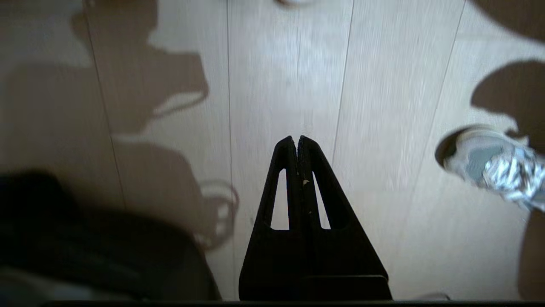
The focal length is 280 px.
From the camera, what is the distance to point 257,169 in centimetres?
54.6

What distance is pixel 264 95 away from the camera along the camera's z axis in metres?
0.49

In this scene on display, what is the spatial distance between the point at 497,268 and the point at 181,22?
3.436 feet

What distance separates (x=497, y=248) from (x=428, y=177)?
15.08 inches

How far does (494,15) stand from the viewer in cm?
49.5

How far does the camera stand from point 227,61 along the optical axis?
45.8 cm

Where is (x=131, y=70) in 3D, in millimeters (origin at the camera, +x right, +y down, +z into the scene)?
(-230, -135, 443)

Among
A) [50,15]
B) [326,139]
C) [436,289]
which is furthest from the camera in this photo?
[436,289]

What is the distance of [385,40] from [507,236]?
67.9cm

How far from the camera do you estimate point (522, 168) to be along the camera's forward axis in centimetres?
55.2

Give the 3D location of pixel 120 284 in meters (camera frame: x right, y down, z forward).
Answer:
(-0.183, 0.155, 0.325)

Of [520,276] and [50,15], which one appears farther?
[520,276]

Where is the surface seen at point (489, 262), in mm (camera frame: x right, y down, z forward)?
(627, 317, 789)

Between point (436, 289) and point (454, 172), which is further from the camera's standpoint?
point (436, 289)

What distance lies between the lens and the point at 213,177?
540mm

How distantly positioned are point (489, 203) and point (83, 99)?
916mm

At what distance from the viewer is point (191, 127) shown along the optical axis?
49.4 cm

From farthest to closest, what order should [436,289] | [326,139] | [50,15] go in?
1. [436,289]
2. [326,139]
3. [50,15]

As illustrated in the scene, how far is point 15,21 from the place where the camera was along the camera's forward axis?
0.40 metres

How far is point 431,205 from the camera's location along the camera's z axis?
0.66 meters

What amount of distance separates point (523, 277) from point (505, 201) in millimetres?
357

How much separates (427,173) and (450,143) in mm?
82

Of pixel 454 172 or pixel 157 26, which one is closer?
pixel 157 26
